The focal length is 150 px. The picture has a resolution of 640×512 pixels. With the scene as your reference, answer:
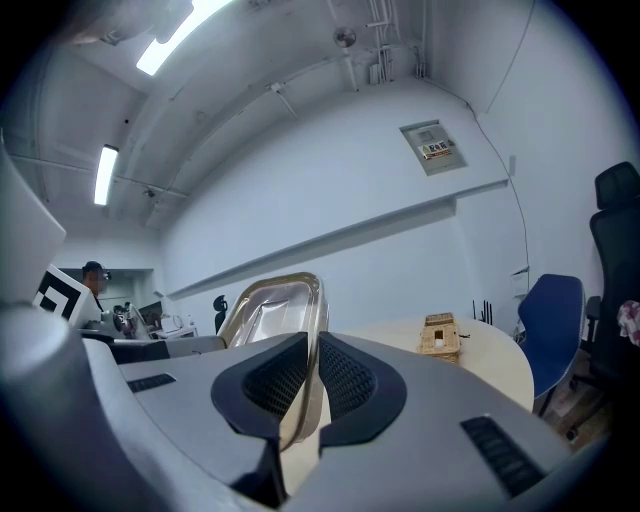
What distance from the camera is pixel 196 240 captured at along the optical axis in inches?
70.17

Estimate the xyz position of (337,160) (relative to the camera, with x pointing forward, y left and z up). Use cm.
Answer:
(116.2, -15.7, 81.0)

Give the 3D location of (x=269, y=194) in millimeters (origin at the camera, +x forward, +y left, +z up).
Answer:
(1372, 482, 591)

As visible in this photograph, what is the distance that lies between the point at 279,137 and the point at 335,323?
1.977m

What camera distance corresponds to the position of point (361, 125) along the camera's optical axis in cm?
109.4

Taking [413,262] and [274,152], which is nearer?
[413,262]

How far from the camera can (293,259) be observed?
142.7cm

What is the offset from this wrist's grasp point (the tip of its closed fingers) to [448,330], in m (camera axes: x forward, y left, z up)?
(0.268, -0.431, -0.195)

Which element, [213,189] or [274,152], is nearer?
[274,152]

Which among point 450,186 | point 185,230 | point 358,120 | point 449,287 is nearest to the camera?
point 450,186

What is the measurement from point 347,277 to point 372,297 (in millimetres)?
266

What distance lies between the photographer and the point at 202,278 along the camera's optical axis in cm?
170.3

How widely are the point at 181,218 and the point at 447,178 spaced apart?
137.90 inches

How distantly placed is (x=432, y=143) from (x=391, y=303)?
138.8cm

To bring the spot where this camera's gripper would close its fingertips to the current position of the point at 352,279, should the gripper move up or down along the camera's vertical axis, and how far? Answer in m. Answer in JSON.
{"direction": "down", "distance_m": 0.152}

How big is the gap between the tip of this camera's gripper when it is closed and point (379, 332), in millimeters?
849

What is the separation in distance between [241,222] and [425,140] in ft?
6.249

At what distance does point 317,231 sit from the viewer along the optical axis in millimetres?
1203

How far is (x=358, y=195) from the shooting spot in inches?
43.44

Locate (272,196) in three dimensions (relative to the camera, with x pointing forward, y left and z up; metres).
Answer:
(1.361, 0.447, 0.563)

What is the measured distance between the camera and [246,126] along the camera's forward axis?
1335mm

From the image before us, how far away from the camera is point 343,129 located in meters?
1.146

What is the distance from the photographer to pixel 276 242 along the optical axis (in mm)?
1326

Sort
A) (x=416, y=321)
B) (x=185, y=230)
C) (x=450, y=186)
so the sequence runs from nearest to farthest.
(x=416, y=321) < (x=450, y=186) < (x=185, y=230)

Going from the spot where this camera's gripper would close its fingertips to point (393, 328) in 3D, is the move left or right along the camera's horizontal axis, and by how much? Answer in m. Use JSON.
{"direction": "right", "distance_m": 0.436}

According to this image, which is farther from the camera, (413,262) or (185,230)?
(185,230)

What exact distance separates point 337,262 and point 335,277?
131mm
